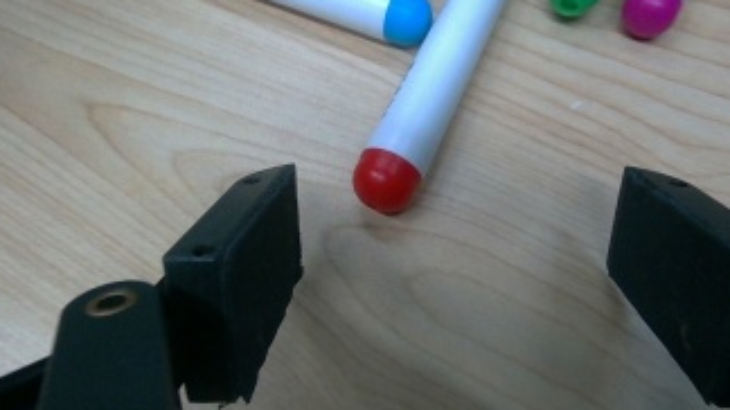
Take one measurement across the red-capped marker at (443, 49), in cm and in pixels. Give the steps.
Actual size ≈ 1.3 cm
Opposite edges: (427, 41), (473, 65)
Size in pixels = √((473 − 427)² + (65 − 41)²) = 52 px
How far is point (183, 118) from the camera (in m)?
0.129
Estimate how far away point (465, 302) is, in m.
0.106
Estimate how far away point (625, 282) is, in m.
0.097
